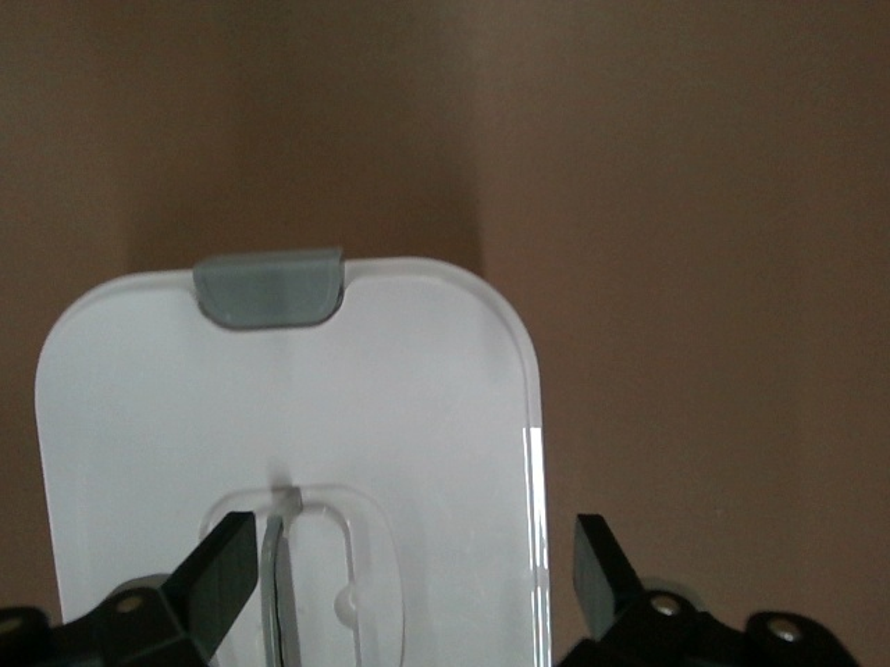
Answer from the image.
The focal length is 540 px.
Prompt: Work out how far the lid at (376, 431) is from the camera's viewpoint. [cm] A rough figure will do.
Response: 24

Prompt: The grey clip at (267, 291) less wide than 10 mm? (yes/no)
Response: no

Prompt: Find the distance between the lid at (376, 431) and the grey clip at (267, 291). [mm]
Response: 78

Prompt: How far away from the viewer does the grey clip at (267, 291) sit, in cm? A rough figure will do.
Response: 23

